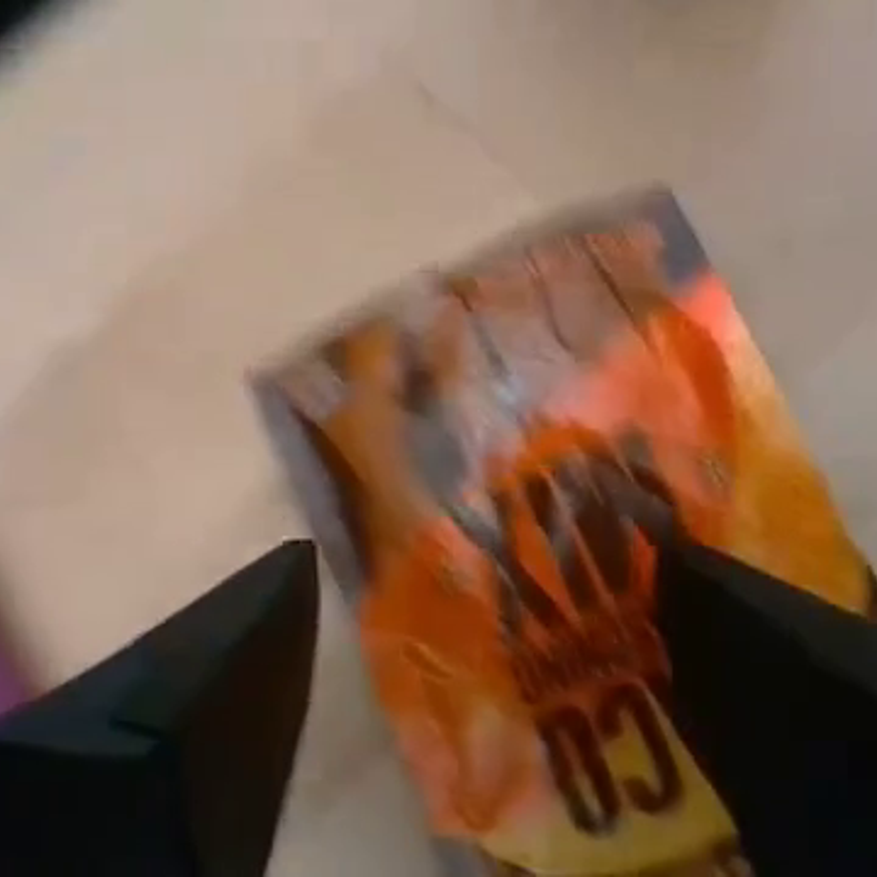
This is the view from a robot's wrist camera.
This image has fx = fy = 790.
### If the end effector should aim straight at the shiny orange packet at 571,415, what in-plane move is needed?
1.2 cm right and 2.3 cm up to line up with the shiny orange packet at 571,415.

### Give the depth of the shiny orange packet at 571,415 relative to the camera.
The shiny orange packet at 571,415 sits about 10.5 cm away.

